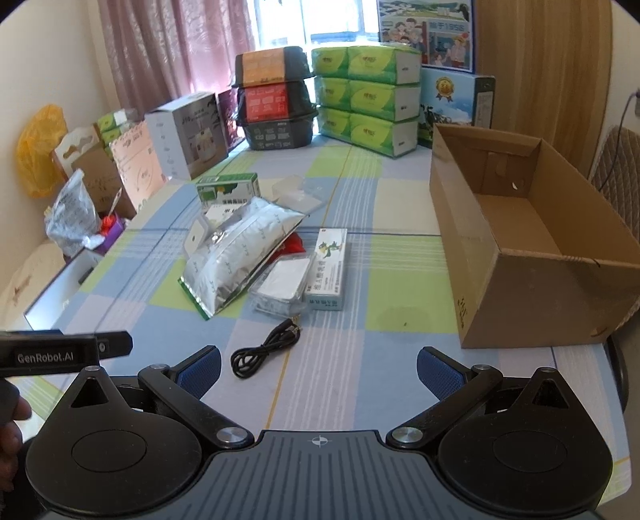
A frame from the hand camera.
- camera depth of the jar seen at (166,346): Not in view.
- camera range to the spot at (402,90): 50.9 cm.
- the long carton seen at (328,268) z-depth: 35.2 cm.
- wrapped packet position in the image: (282,286)
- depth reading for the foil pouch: 36.3 cm.
